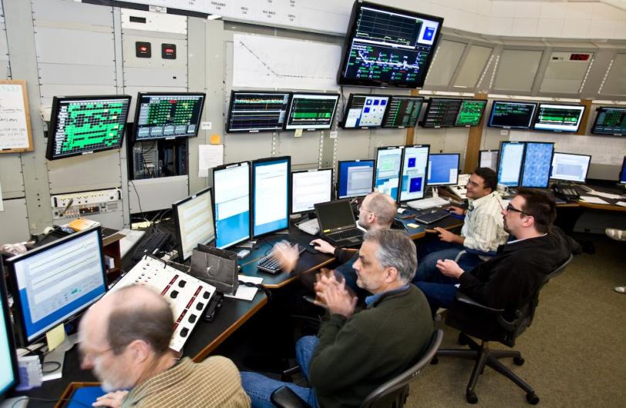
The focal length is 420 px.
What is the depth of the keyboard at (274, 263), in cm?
248.0
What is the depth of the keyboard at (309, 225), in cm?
315.8
